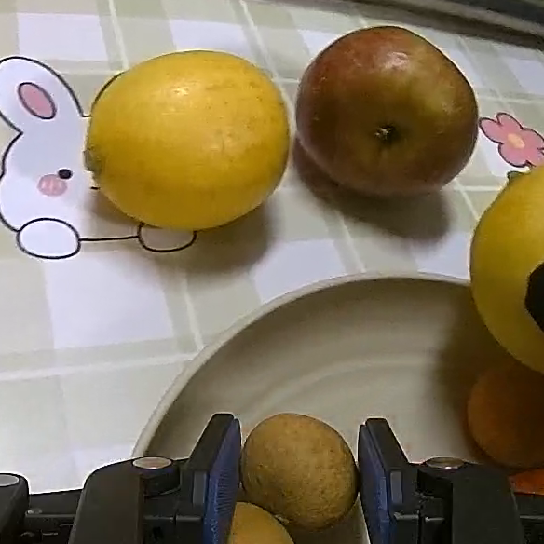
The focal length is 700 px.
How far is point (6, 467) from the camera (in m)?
0.160
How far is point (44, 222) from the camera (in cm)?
20.7
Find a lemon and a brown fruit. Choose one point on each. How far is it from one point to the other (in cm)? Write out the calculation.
Lemon: at (185, 136), depth ≈ 18.8 cm
Brown fruit: at (387, 111), depth ≈ 23.0 cm
Offset across the image ≈ 6.4 cm
Depth offset = 23.0 - 18.8 = 4.2 cm
Straight-line distance = √(offset across the image² + depth offset²) = √(6.4² + 4.2²) = 7.7 cm
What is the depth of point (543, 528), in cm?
9.3
